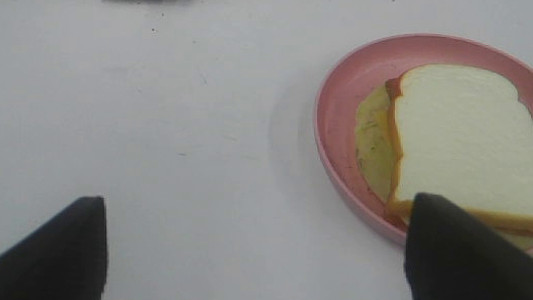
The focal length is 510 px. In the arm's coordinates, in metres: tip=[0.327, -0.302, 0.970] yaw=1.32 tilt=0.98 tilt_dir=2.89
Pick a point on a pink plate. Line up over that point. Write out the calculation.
Pink plate: pixel (339, 103)
Where the gripper would land: below the picture
Gap right in the picture ≈ 0.077 m
Gap up in the picture ≈ 0.206 m
Picture right, in the arm's axes = (cos(yaw), sin(yaw)) = (cos(1.32), sin(1.32)) = (0.248, 0.969)
Picture up, in the arm's axes = (-sin(yaw), cos(yaw)) = (-0.969, 0.248)
Move = gap right · picture right + gap up · picture up = 0.077 · (0.248, 0.969) + 0.206 · (-0.969, 0.248) = (-0.181, 0.126) m
New position = tip + move = (0.327, -0.302) + (-0.181, 0.126) = (0.146, -0.176) m
Distance to move = √((-0.181)² + 0.126²) = 0.221 m
Lined up already (within 0.02 m)? 0.221 ≥ 0.02, so no
